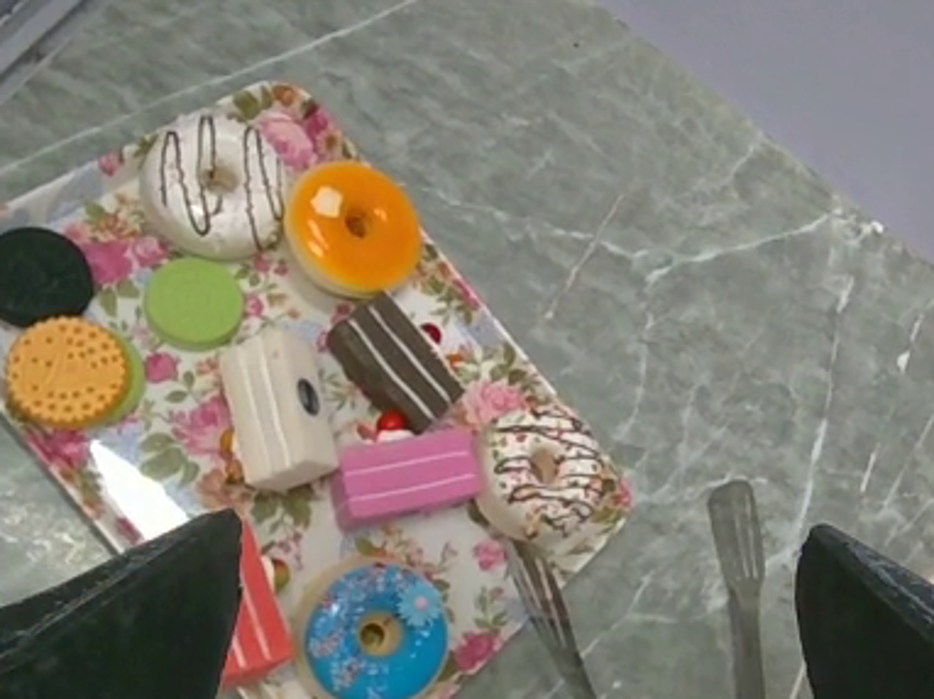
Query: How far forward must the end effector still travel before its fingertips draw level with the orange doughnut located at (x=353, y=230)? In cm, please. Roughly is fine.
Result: 30 centimeters
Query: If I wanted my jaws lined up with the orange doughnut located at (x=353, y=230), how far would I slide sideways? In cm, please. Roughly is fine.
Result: 10 centimeters to the left
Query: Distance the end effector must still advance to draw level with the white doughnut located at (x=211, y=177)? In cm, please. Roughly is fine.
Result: 29 centimeters
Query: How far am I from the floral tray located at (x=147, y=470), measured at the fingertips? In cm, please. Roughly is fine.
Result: 33 centimeters
